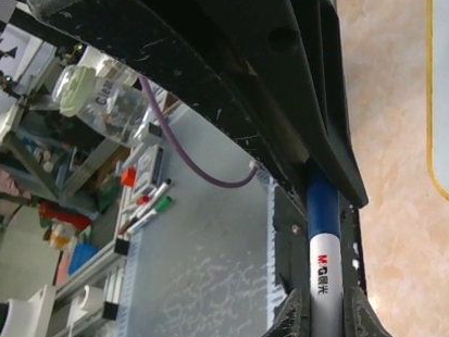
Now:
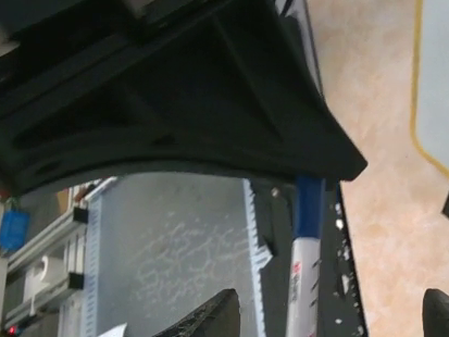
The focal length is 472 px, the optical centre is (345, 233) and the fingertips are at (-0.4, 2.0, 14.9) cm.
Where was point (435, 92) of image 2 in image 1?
out of view
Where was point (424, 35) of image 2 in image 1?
[435, 62]
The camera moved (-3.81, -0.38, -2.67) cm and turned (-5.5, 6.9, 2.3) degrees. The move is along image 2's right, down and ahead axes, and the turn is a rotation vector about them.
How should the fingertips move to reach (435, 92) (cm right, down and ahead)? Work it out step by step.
Same point in image 1: out of view, so can't triangulate
Depth ≈ 34.8 cm
Right of the camera = (x - centre x) * depth / focal length = (435 - 345) * 34.8 / 472 = 6.6 cm
Down from the camera = (y - centre y) * depth / focal length = (92 - 233) * 34.8 / 472 = -10.4 cm
From the fingertips = (right, down, depth) - fingertips = (6.6, -10.4, 34.8) - (-0.4, 2.0, 14.9) = (7.0, -12.4, 19.9) cm
Between the fingers? no
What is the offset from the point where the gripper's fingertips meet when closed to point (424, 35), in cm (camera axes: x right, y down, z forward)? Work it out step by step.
Same point in image 1: (435, 62)
Lens distortion: small
Corrected for the turn = (435, 62) rotated by (5.5, -6.9, -2.3) degrees = (372, 9)
Disparity in x = 372 - 424 = -52 px
Pixels from centre = 372 - 345 = 27 px
Depth = (focal length * move right - pixels from centre * move ahead) / disparity = (472 * (-3.81) - 27 * (-2.67)) / (-52) = (-1798.32 - (-72.09)) / (-52) = -1726.23 / (-52) = 33.2 cm
Right of the camera = (x - centre x) * depth / focal length = (424 - 345) * 33.2 / 472 = 5.6 cm
Down from the camera = (y - centre y) * depth / focal length = (35 - 233) * 33.2 / 472 = -13.9 cm
From the fingertips = (right, down, depth) - fingertips = (5.6, -13.9, 33.2) - (-0.4, 2.0, 14.9) = (6.0, -15.9, 18.3) cm
Between the fingers? no
